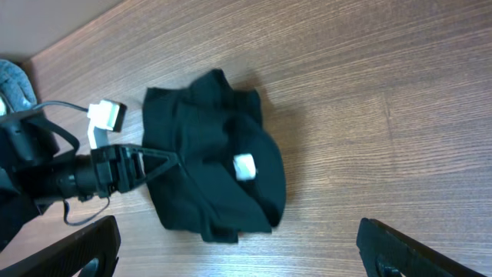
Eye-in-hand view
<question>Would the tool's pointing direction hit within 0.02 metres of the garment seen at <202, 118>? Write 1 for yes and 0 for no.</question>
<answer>0</answer>
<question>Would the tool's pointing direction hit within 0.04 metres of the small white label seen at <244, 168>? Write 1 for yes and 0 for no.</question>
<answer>0</answer>
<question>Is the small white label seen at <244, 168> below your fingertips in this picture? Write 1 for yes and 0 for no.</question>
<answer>0.</answer>
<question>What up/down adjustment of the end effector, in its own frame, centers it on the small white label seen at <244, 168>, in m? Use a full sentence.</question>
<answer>The gripper's vertical error to the small white label seen at <244, 168>, expressed in its own frame, is 0.08 metres down.</answer>
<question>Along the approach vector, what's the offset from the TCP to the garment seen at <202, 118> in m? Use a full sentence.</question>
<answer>Measured along the approach axis, the fingertips are short of the garment seen at <202, 118> by 0.18 metres.</answer>
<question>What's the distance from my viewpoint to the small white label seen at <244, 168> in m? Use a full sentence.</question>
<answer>The distance from the camera to the small white label seen at <244, 168> comes out to 0.29 metres.</answer>
